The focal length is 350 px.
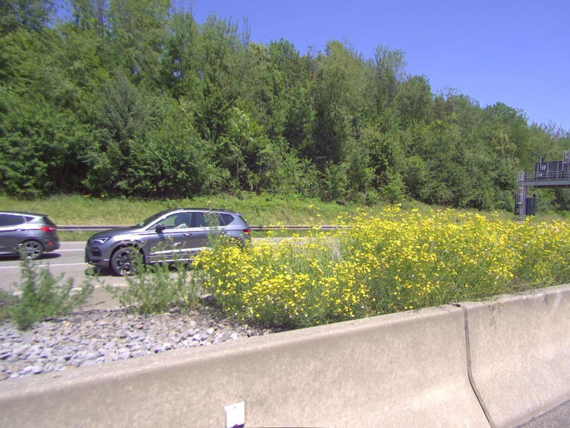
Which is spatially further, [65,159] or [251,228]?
[65,159]

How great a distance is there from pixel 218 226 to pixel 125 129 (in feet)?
87.1

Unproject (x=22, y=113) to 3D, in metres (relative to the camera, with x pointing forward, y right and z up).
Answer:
(22.98, -16.96, 6.25)

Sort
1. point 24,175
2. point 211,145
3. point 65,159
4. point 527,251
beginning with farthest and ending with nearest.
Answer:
point 211,145 > point 65,159 > point 24,175 > point 527,251

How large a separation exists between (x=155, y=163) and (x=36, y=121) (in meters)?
7.66

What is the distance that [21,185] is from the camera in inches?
885

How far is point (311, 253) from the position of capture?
9.37 ft

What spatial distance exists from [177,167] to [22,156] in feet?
31.0

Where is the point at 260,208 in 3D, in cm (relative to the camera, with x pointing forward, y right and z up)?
(2927, -202, 47)

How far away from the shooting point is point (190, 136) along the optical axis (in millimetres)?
28042

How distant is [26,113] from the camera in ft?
74.4

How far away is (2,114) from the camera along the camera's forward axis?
886 inches

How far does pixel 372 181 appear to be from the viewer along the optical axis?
46.7m

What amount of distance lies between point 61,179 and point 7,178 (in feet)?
12.2

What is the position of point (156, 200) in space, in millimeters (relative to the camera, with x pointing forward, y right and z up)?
(26292, -9547, 987)

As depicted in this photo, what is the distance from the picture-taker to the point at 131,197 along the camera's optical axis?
1004 inches

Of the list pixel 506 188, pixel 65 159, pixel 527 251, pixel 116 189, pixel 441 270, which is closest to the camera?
pixel 441 270

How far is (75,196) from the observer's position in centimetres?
2424

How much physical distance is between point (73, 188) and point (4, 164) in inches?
213

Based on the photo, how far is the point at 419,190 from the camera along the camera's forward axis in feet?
156

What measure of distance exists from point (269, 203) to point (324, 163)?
49.7 ft

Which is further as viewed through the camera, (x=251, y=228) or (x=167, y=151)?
(x=167, y=151)

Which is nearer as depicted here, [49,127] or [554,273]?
[554,273]
